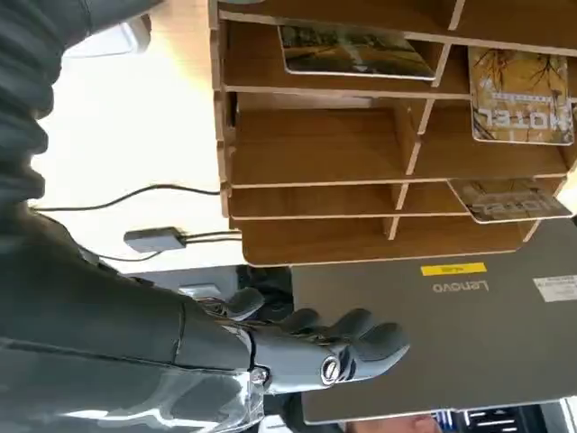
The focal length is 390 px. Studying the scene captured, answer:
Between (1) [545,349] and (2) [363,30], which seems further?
(1) [545,349]

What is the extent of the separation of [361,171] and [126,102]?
0.192m

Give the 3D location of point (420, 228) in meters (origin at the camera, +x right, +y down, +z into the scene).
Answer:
(0.088, 0.008, 0.255)

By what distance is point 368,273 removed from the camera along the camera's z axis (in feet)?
1.388

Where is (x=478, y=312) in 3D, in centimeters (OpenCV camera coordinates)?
(19.4, 9.8, 38.7)

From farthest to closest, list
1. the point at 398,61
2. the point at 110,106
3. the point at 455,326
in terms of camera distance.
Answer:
the point at 455,326
the point at 110,106
the point at 398,61

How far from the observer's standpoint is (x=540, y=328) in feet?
1.216

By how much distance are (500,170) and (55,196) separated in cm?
41.9

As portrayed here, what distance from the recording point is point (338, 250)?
0.814 ft

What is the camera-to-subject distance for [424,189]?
0.783ft

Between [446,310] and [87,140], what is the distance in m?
0.372

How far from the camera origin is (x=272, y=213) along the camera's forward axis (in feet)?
0.740

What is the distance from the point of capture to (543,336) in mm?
366

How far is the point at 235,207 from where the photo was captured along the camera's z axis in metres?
0.227

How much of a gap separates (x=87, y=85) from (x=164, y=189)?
16.2 centimetres

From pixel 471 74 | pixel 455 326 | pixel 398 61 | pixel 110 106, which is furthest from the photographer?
pixel 455 326

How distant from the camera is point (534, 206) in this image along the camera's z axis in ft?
0.650

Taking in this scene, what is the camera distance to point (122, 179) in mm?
404

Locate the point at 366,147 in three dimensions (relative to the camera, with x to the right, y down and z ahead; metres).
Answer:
(0.045, -0.040, 0.224)

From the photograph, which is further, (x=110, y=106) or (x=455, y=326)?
(x=455, y=326)

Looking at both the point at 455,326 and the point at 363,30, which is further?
the point at 455,326

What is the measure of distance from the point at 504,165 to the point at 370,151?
7.9 cm

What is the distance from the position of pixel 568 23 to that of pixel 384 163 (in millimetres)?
109
